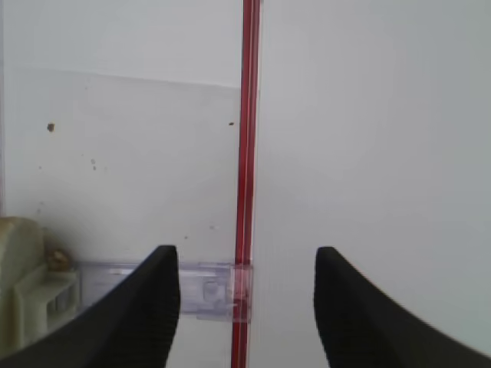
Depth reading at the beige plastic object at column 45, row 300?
210 millimeters.

